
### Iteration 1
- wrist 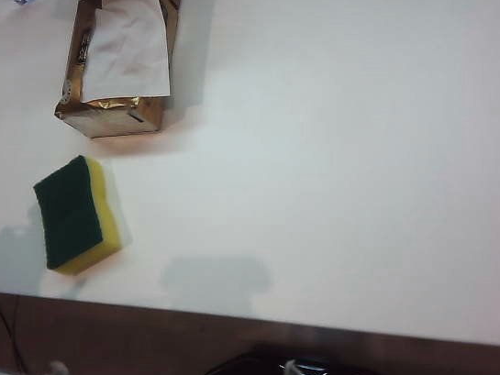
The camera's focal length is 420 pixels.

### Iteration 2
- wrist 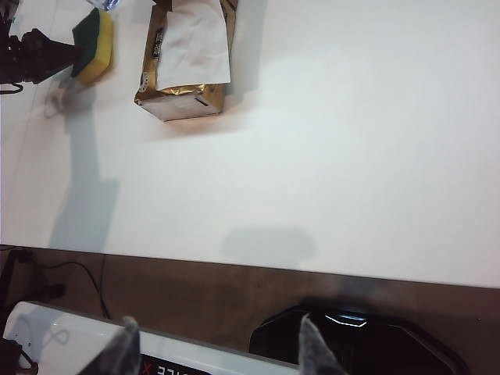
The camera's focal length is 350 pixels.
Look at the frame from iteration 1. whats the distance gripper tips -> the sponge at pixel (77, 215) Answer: 34.1 centimeters
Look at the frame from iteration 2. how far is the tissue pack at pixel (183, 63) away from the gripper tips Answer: 35.7 centimeters
